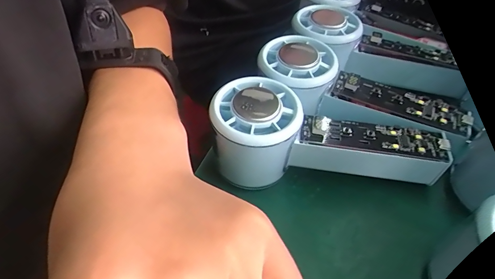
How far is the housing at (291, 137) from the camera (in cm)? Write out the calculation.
Opposite edges: (213, 148), (449, 142)
Physical size ≈ 15.9 cm
Size in pixels = sqrt((449 - 213)^2 + (148 - 142)^2) = 236 px
Focal length ≈ 330 px
Distance = focal length * physical size / size in pixels = 330 * 15.9 / 236 = 22.2 cm
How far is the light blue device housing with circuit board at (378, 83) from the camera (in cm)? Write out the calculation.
Opposite edges: (257, 64), (472, 113)
Physical size ≈ 16.5 cm
Size in pixels = sqrt((472 - 257)^2 + (113 - 64)^2) = 221 px
Distance = focal length * physical size / size in pixels = 330 * 16.5 / 221 = 24.6 cm
